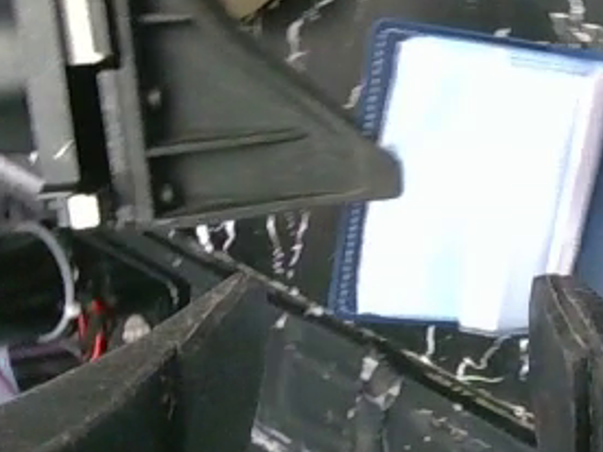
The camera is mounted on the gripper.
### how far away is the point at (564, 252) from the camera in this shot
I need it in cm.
~27.6 cm.

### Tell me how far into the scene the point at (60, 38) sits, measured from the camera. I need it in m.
~0.245 m.

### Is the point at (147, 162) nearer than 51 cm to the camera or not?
Yes.

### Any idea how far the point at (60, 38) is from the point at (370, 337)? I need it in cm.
~19.2 cm.

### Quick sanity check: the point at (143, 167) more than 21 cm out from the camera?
Yes.

